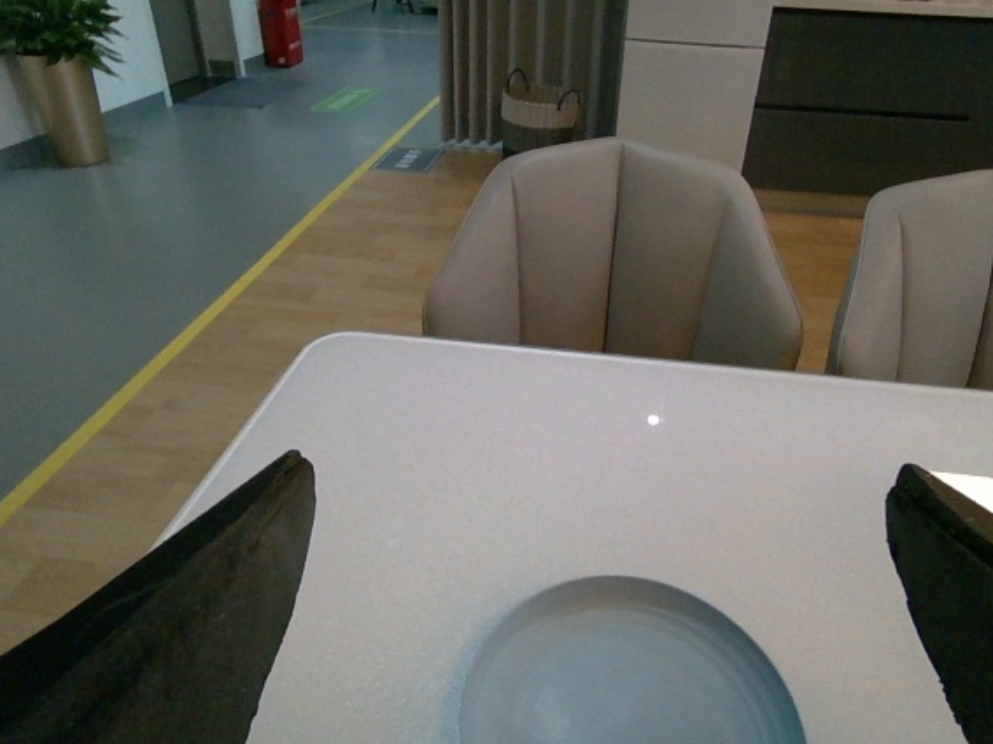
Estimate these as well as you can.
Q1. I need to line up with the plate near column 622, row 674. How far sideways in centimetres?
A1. right: 5.0

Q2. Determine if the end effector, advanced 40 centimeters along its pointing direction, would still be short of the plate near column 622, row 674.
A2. nope

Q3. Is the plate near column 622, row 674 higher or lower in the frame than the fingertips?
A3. lower

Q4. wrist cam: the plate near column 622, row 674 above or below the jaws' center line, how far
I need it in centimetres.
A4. down: 35.1

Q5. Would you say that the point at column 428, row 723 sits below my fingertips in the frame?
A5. yep

